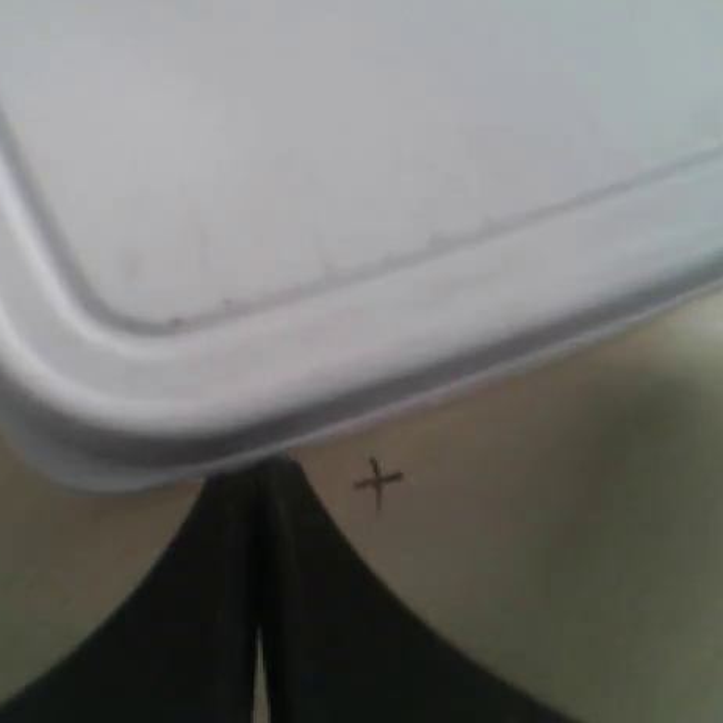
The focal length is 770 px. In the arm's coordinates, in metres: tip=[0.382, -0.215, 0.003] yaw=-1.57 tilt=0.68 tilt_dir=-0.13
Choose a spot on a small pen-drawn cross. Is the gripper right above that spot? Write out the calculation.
Small pen-drawn cross: pixel (379, 479)
Where the gripper would land: (242, 525)
Error right in the picture ≈ 0.027 m
Error up in the picture ≈ 0.009 m
Picture right, in the arm's axes = (cos(yaw), sin(yaw)) = (cos(-1.57), sin(-1.57)) = (0.001, -1.000)
Picture up, in the arm's axes = (-sin(yaw), cos(yaw)) = (1.000, 0.001)
Move = error right × picture right + error up × picture up = 0.027 × (0.001, -1.000) + 0.009 × (1.000, 0.001) = (0.009, -0.027) m
Target = tip + move = (0.382, -0.215) + (0.009, -0.027) = (0.391, -0.242) m
Distance to move = √(0.009² + (-0.027)²) = 0.028 m
Lined up (within 0.02 m)? 0.028 ≥ 0.02, so no
